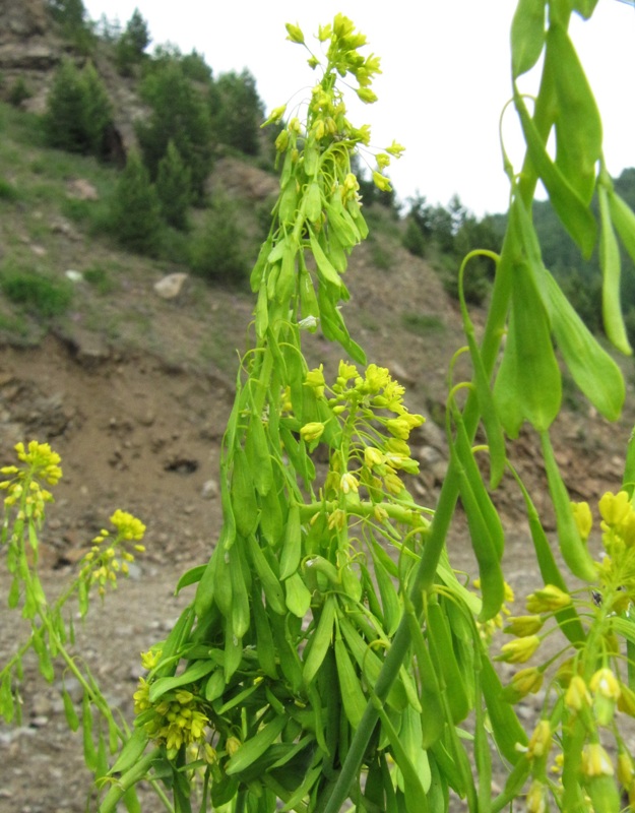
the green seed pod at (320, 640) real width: 0.4 centimeters
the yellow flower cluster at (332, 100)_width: 2.0 centimeters
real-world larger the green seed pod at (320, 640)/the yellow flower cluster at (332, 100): the yellow flower cluster
